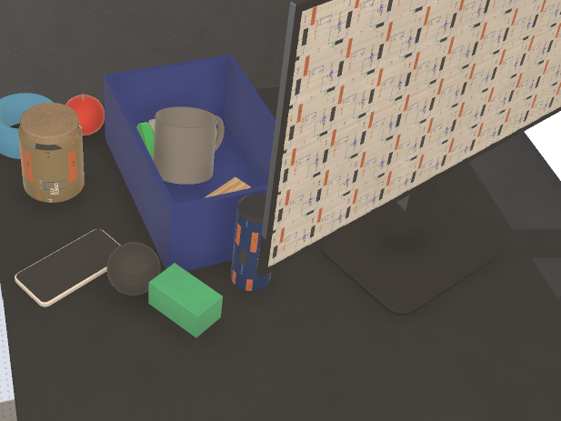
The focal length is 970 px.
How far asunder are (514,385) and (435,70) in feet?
1.34

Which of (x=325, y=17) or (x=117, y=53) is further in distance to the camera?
(x=117, y=53)

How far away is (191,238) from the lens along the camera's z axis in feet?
4.14

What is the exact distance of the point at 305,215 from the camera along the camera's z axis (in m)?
1.11

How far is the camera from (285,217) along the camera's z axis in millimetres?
1084

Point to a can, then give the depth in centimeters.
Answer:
[248, 244], 122.1 centimeters

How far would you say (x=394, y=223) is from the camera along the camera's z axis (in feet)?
4.37

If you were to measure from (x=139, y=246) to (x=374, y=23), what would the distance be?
44.1cm

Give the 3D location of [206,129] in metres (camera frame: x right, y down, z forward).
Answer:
(-0.102, -0.112, 1.339)

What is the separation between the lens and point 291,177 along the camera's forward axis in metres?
1.04

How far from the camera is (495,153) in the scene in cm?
155.6

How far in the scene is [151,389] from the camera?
1155mm

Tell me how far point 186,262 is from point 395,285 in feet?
0.92

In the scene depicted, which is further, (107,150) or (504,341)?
(107,150)

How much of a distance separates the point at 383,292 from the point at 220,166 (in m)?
0.33

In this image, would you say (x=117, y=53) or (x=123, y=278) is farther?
(x=117, y=53)

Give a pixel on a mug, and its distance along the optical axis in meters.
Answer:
(185, 145), 1.334 meters

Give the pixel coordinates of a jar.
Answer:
(51, 152)

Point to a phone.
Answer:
(67, 268)

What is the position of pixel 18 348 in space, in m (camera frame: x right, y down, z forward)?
(-0.318, 0.168, 1.179)

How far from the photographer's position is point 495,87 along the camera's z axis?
1245 millimetres
